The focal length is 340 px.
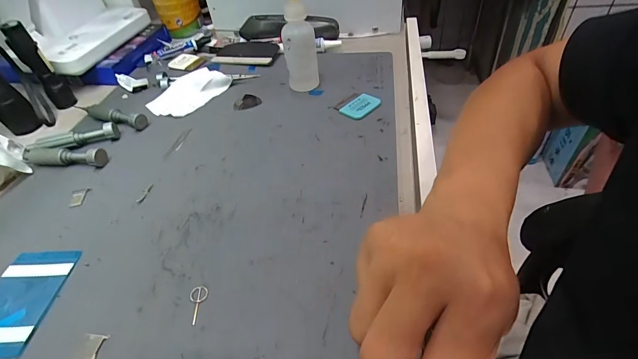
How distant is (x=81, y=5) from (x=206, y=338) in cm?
55.4

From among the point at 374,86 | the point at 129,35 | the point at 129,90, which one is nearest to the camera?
the point at 374,86

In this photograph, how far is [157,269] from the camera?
23.4 cm

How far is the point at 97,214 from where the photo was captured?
0.915 feet

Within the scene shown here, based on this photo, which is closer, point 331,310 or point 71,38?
point 331,310

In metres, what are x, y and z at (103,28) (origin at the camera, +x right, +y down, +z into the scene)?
(-0.304, -0.212, 0.477)

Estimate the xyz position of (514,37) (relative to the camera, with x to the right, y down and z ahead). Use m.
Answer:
(0.837, -0.610, 1.450)

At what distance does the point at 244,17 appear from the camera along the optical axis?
0.51 meters

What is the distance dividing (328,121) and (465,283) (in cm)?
23.1

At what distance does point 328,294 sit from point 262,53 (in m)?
0.35

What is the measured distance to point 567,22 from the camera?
1.07 metres

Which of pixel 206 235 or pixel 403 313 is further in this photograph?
pixel 206 235

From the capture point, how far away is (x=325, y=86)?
39.0 cm

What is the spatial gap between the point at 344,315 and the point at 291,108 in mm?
227

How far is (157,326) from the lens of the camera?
20.7 cm

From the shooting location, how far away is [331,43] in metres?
0.45

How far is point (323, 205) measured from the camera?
0.858 feet

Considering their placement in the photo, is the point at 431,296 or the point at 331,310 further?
the point at 331,310

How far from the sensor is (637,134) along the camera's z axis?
23.1cm

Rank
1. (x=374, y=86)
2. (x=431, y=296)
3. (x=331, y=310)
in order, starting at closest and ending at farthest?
(x=431, y=296), (x=331, y=310), (x=374, y=86)

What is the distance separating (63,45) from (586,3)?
1338mm

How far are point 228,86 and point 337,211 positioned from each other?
0.786 ft

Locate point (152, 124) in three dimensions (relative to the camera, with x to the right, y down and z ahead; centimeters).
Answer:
(-18.2, -6.0, 37.3)
